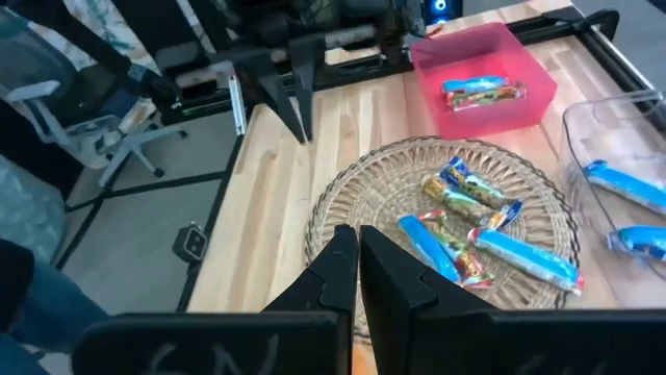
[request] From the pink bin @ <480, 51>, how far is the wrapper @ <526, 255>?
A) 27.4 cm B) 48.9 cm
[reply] B)
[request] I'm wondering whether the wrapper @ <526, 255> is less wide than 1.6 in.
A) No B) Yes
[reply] B)
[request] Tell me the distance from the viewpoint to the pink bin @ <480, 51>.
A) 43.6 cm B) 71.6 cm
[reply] B)
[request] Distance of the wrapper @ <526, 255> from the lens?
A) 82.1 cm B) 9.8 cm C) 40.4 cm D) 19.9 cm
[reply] C)
